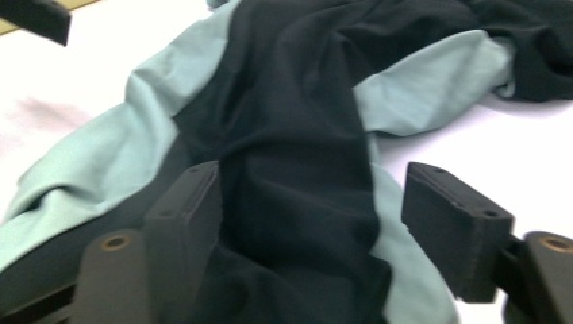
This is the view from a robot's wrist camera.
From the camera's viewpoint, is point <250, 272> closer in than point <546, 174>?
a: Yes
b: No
a
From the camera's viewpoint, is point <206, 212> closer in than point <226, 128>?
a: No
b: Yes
b
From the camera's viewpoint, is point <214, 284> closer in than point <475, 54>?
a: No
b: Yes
b
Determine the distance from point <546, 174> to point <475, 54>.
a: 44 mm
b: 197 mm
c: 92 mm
c
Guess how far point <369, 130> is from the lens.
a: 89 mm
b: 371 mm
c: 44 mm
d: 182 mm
d
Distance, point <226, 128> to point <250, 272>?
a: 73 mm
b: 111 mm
b
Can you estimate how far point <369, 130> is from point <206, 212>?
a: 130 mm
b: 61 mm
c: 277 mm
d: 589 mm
a
